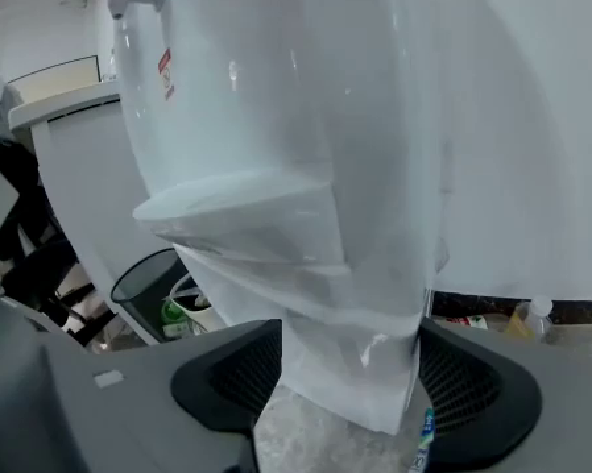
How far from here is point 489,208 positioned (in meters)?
0.23

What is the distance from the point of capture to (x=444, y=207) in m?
0.28

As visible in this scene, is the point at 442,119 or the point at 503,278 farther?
the point at 503,278

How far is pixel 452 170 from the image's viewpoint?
9.60 inches

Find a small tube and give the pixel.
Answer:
(425, 439)

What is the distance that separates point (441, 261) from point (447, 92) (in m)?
0.32

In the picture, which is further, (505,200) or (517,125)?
(505,200)

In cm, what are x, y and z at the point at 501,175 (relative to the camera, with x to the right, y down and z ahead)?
(31.4, -9.2, 19.6)

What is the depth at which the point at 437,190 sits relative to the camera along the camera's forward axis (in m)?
0.28

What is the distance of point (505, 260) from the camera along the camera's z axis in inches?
9.88

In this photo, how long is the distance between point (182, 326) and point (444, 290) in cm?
71.7

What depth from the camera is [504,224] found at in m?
0.23

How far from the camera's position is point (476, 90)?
161mm

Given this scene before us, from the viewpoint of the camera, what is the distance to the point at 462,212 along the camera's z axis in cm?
26.8

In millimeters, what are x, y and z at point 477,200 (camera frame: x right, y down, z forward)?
(300, -56, 240)

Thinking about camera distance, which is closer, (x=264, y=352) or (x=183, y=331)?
(x=264, y=352)

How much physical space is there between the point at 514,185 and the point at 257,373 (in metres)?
0.40

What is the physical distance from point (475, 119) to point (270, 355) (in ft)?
1.18
